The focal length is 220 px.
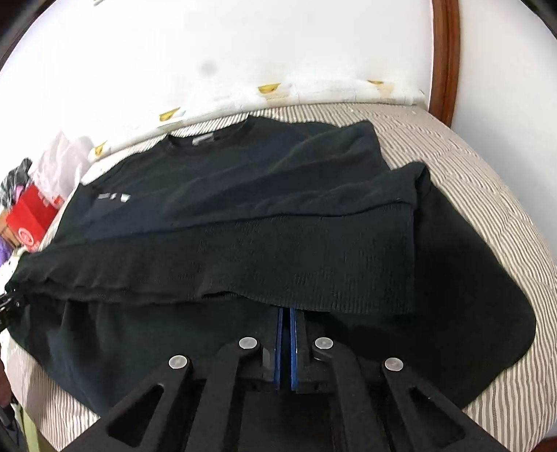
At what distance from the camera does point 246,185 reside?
202mm

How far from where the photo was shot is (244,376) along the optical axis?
0.209ft

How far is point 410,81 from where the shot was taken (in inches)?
16.83

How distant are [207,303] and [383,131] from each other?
1.129 feet

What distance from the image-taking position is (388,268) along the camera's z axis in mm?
131

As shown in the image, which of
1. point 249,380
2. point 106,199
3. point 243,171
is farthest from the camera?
point 106,199

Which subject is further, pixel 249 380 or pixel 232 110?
pixel 232 110

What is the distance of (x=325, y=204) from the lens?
0.174m

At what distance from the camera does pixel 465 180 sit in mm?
215

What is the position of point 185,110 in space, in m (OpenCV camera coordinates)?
(-0.217, -0.271, 0.444)

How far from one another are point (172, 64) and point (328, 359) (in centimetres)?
61.5

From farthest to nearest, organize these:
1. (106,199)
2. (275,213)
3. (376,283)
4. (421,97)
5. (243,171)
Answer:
(421,97) > (106,199) > (243,171) > (275,213) > (376,283)

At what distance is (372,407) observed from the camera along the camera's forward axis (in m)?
0.043

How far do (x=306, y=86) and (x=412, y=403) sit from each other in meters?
0.526

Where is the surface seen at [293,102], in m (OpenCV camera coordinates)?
(0.031, -0.267, 0.431)

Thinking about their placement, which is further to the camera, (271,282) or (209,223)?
(209,223)

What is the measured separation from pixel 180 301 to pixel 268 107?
43.2cm

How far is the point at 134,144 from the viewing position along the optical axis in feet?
1.541

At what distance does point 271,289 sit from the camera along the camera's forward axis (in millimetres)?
130

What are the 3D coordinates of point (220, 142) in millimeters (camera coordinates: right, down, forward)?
(-87, -125, 313)

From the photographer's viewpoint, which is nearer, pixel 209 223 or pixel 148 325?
pixel 148 325

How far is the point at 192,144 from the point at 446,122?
2.090 feet

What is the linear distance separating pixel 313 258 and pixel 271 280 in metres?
0.031
